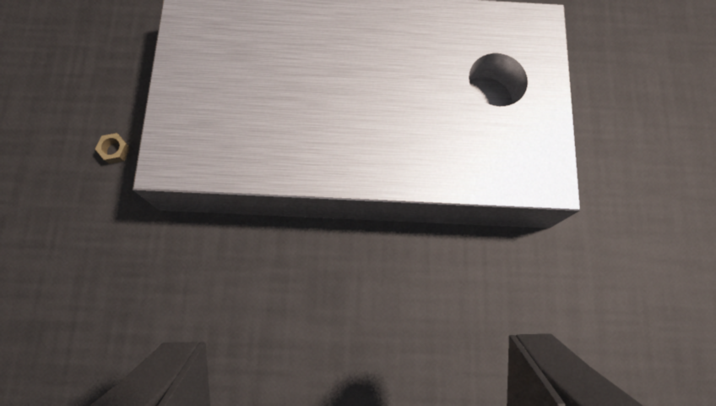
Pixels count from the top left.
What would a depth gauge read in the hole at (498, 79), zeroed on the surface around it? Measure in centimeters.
About 1.7 centimeters.
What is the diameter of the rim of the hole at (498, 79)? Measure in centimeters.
About 2.1 centimeters.
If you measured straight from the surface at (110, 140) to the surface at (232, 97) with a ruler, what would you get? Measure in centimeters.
About 5.6 centimeters.
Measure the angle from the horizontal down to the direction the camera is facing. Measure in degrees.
About 74 deg.
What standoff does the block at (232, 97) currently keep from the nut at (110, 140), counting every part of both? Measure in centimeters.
About 1.4 centimeters.
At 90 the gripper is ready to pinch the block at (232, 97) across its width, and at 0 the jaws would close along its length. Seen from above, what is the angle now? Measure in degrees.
About 3 deg.
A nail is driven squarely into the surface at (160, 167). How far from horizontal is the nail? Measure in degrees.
About 90 deg.
